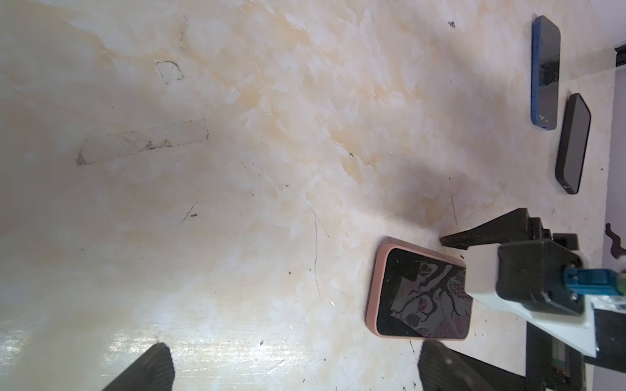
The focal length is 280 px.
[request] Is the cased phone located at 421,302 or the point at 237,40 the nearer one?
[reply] point at 237,40
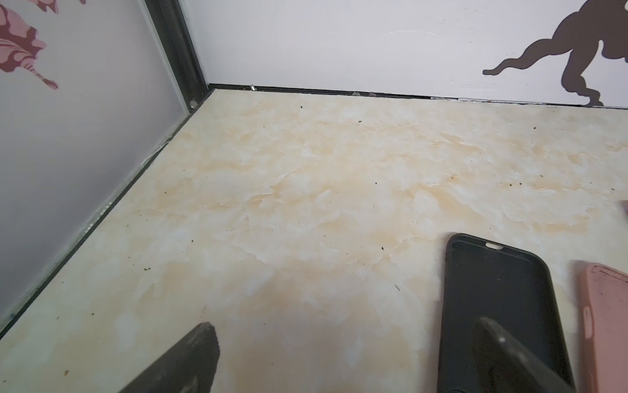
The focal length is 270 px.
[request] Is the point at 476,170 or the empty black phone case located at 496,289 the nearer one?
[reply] empty black phone case located at 496,289
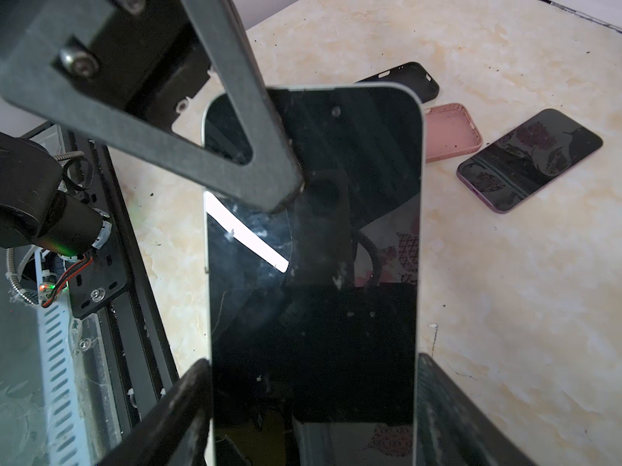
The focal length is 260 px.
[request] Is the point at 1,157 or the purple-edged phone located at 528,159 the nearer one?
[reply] point at 1,157
